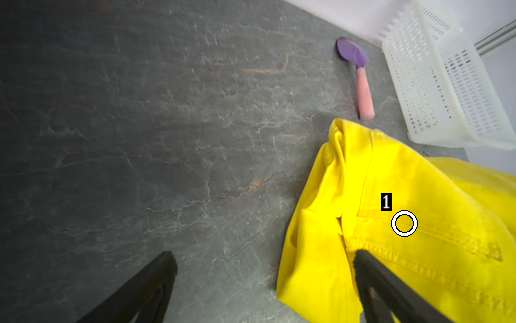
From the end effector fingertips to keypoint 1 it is 20.5 centimeters.
